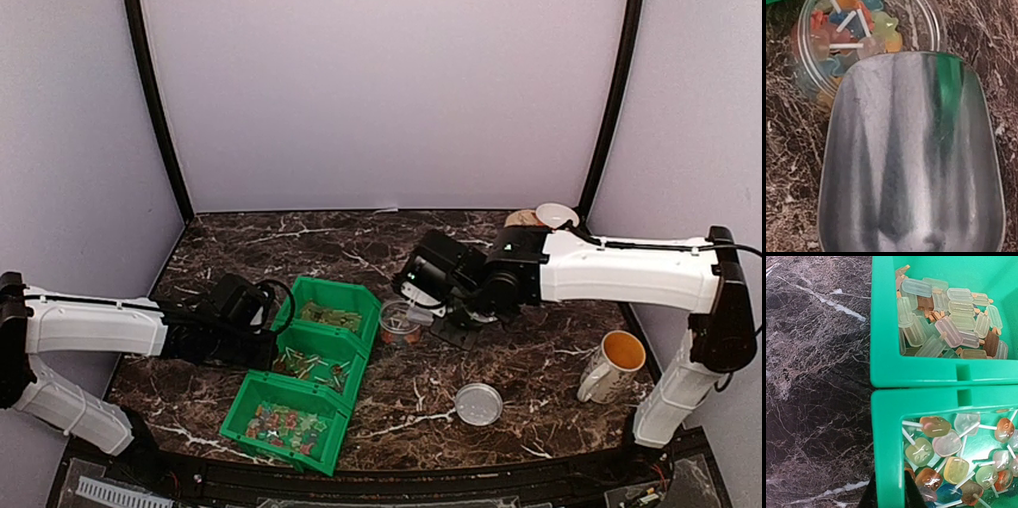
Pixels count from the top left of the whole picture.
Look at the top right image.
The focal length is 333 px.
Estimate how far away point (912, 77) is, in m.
0.100
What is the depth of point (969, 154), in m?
0.099
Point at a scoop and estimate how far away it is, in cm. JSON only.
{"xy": [911, 184], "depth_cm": 9.2}
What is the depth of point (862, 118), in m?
0.101
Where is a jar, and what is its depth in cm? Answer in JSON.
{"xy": [859, 24], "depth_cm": 18.7}
